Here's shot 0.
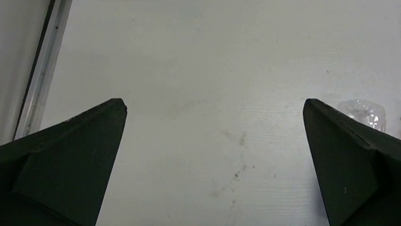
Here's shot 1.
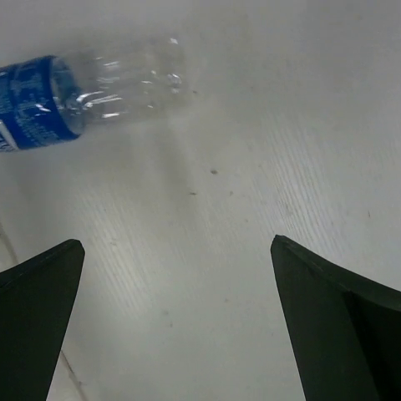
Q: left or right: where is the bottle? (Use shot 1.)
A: Left
